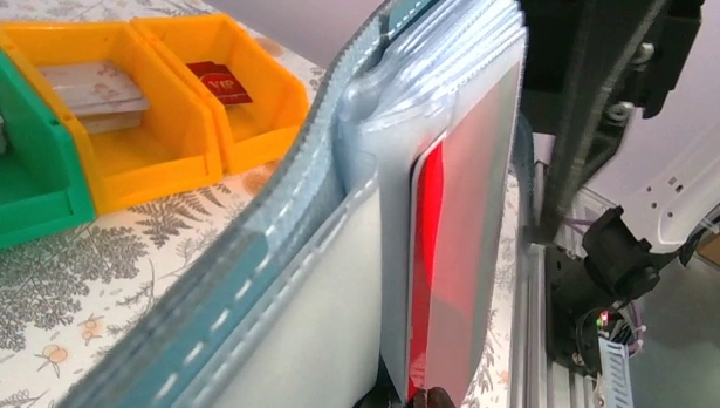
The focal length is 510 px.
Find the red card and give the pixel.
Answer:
(429, 269)

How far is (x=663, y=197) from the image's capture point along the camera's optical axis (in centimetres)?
48.0

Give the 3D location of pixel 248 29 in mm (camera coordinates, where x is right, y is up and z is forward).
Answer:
(-161, 254, 772)

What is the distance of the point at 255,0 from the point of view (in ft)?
2.69

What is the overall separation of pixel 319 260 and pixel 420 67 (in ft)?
0.11

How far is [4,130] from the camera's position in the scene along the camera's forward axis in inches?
17.35

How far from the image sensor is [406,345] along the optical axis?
79 mm

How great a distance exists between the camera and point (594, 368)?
21.56 inches

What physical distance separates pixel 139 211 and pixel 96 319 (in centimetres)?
11.4

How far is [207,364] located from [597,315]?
634mm

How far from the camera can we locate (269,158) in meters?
0.56

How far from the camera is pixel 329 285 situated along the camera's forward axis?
0.07 metres

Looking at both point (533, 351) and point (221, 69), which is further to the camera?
point (221, 69)

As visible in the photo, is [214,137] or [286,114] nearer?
[214,137]

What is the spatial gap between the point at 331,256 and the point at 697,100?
0.85 meters

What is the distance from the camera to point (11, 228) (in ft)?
1.23

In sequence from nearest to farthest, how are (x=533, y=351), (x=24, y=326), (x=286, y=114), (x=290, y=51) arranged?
(x=24, y=326)
(x=533, y=351)
(x=286, y=114)
(x=290, y=51)

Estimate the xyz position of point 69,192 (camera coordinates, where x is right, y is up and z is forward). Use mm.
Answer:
(-218, 8, 399)
